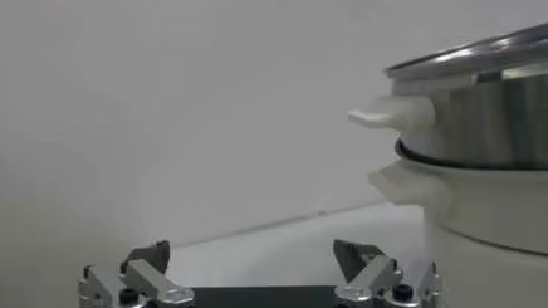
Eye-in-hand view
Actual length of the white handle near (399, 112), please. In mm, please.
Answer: 70 mm, roughly.
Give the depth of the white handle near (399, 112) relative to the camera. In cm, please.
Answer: 30.2 cm, roughly.
